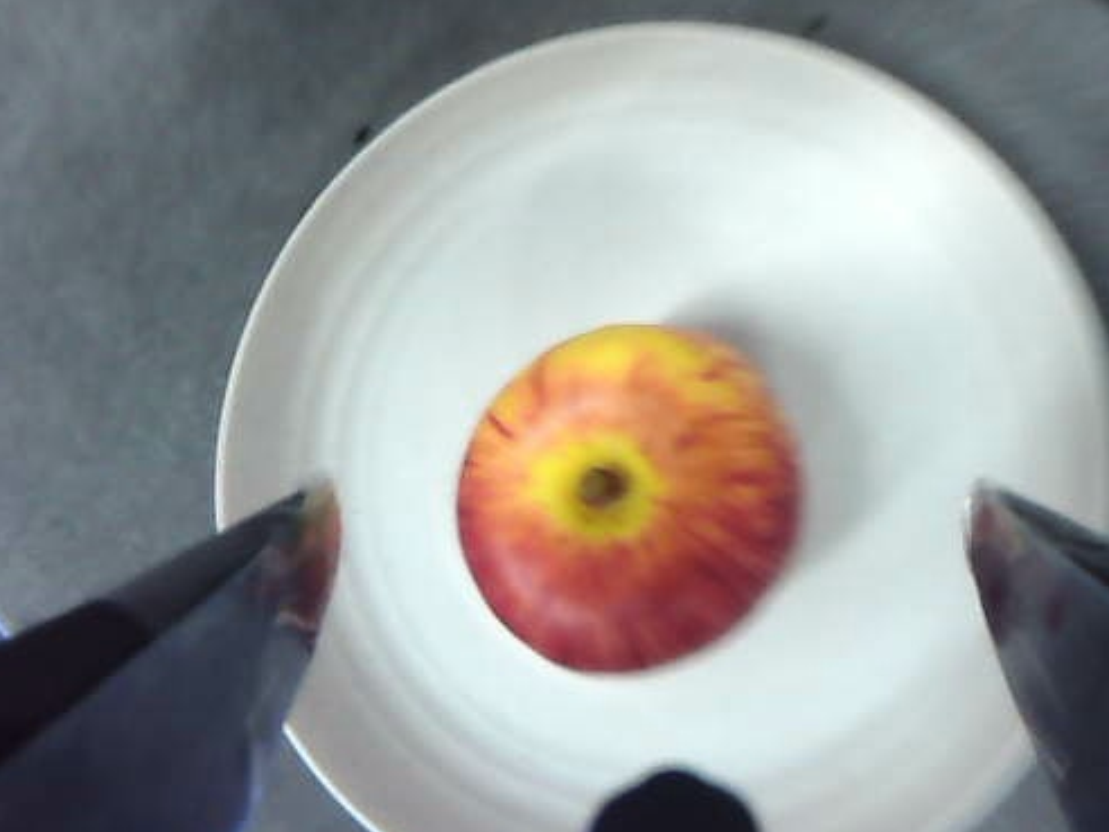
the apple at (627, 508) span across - 6 centimeters.
